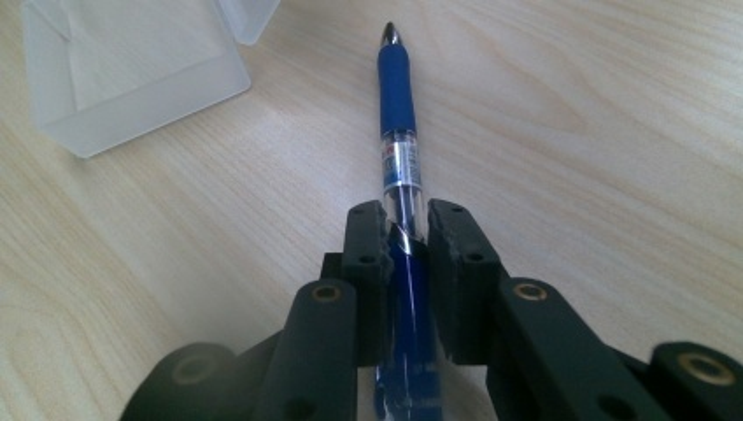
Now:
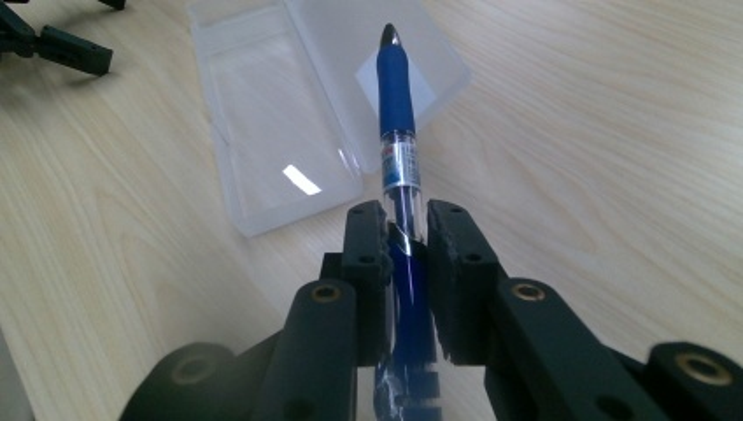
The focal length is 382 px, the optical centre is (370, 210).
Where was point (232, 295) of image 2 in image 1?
[54, 240]
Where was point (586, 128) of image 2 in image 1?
out of view
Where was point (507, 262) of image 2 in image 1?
[458, 157]
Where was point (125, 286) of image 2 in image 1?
out of view
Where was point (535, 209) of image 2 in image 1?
[497, 83]
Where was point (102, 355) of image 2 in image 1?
out of view
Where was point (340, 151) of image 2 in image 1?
[224, 33]
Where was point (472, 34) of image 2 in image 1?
out of view
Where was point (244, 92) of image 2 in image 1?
out of view
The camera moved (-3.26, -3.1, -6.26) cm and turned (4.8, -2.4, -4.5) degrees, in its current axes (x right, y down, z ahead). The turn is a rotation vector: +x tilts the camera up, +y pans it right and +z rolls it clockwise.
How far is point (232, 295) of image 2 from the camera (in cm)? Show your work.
In image 1: (54, 240)
Lens distortion: small
Without the rotation = (54, 240) rotated by (-4.8, 2.4, 4.5) degrees = (75, 247)
Disparity in x = 75 - 232 = -157 px
Pixels from centre = 75 - 370 = -295 px
Depth = (focal length * move right - pixels from centre * move ahead) / disparity = (382 * (-3.26) - (-295) * (-6.26)) / (-157) = (-1245.32 - 1846.7) / (-157) = -3092.02 / (-157) = 19.7 cm
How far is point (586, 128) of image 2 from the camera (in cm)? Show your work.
In image 1: out of view, so can't triangulate
Estimated depth ≈ 23.1 cm
